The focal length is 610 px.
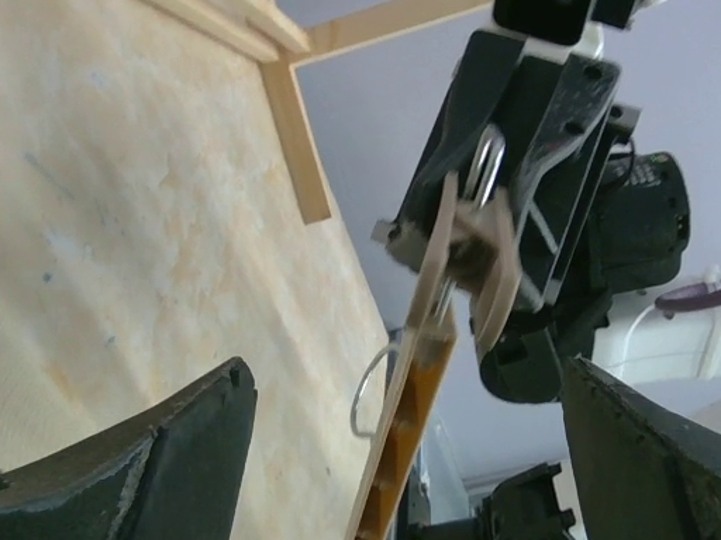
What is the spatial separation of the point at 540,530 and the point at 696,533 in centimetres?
41.7

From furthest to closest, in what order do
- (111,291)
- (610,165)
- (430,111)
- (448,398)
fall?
(448,398), (430,111), (610,165), (111,291)

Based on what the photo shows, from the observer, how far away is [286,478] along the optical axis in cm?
34.1

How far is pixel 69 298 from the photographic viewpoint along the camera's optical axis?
0.22 metres

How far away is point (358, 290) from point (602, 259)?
0.32m

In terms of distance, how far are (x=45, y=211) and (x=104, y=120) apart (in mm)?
66

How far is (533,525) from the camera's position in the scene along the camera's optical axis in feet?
1.49

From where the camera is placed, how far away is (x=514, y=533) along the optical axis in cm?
45.7

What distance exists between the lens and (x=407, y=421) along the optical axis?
0.18 meters

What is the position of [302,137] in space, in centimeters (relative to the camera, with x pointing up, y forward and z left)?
(10.7, 49.9, 4.6)

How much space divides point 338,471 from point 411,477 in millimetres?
182

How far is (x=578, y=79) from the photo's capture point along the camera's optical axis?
223 millimetres

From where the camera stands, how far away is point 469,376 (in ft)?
2.64

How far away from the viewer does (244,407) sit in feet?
0.46

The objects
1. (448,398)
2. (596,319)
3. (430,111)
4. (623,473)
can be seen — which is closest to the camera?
(623,473)

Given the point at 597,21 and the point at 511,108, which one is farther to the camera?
the point at 597,21

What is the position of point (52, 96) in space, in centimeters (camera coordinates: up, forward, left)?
(6.5, 24.0, 11.6)

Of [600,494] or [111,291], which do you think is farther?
[111,291]

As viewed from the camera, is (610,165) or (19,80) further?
(610,165)

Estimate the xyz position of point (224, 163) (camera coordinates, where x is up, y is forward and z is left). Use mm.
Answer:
(64, 380, 82)

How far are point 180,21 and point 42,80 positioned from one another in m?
0.16

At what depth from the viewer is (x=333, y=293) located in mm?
531

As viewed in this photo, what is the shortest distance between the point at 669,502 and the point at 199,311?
25.0cm
